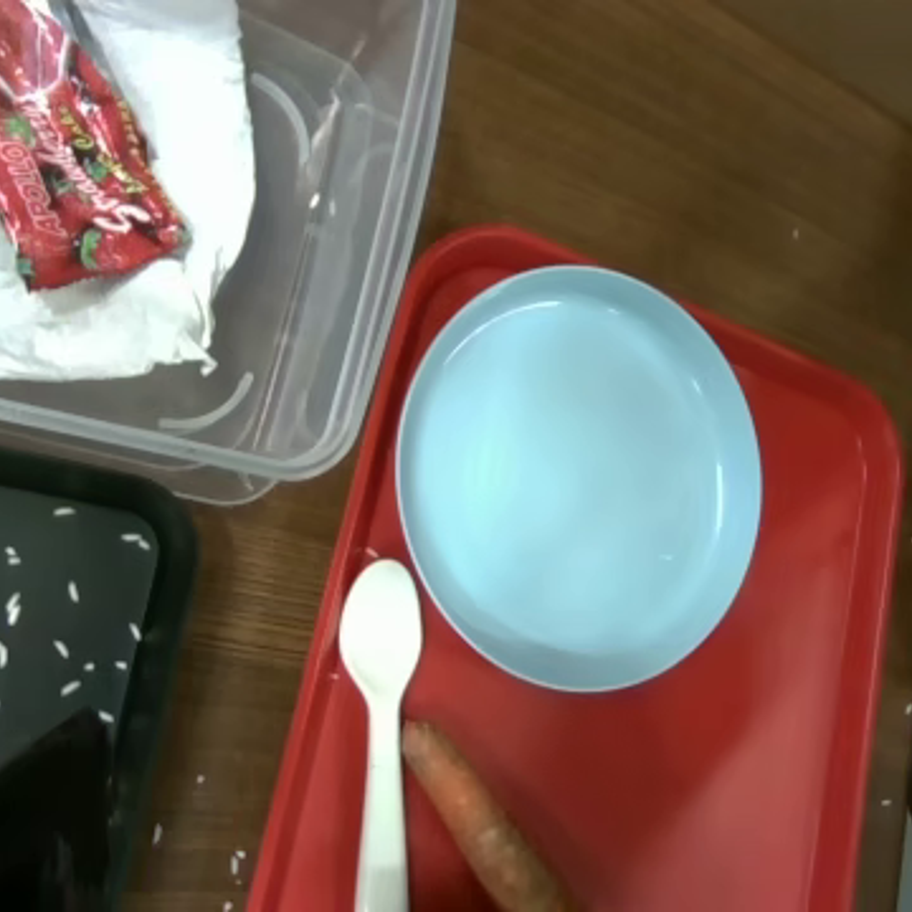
Across the image, toward the white spoon seen at (378, 634), which way does the bowl seen at (581, 482) need to go? Left or right? left
camera frame: the location of the carrot seen at (492, 832) relative to the white spoon seen at (378, 634), as left/right, up/down, forward/back distances? right: 45 mm, down: 78 mm, forward: 0 mm
Which direction in the image, down or up, should the white spoon seen at (378, 634) be moved toward the bowl seen at (581, 482)? up
